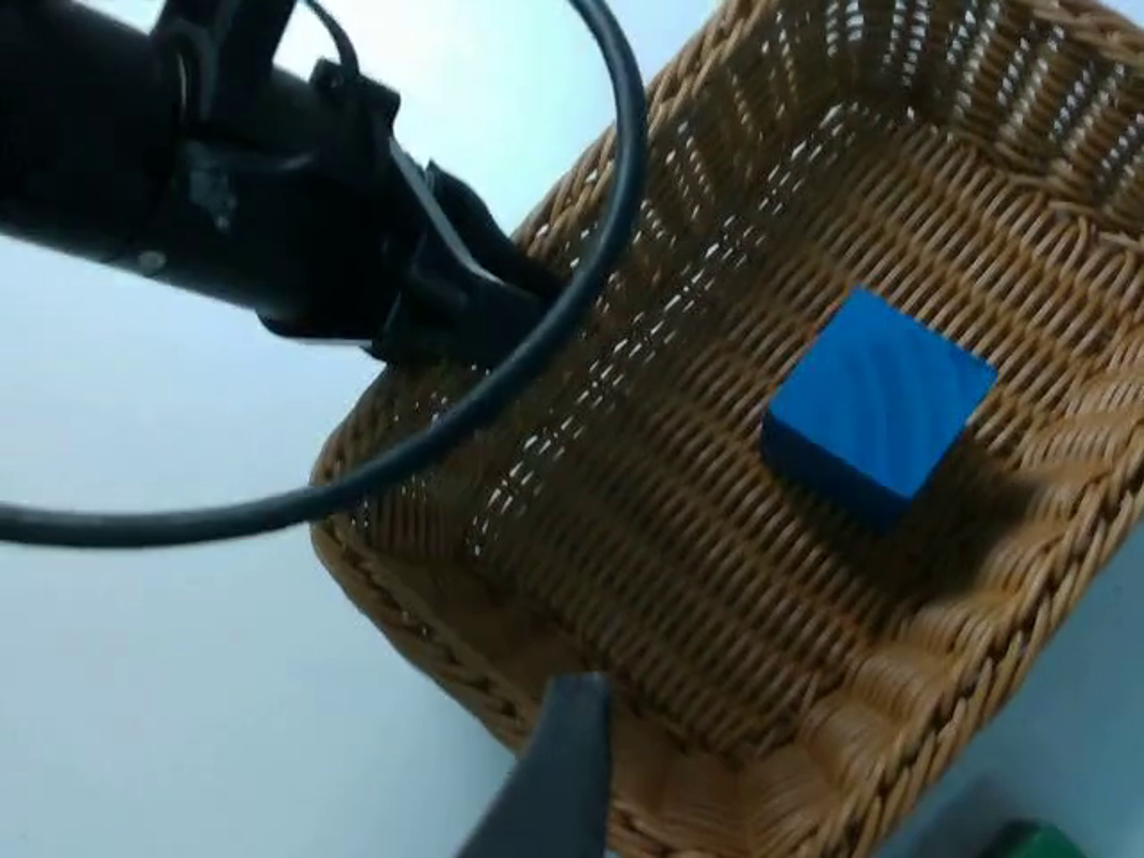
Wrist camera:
<question>How broad is the blue cube near (867,412)? [inches] Number only.</question>
<answer>2.0</answer>
<question>In the actual world, the basket near (939,152) is how far from the blue cube near (867,412)? [inches] Number only.</question>
<answer>5.5</answer>
<question>From where the camera stands, is the basket near (939,152) or the blue cube near (867,412) closer?</question>
<answer>blue cube</answer>
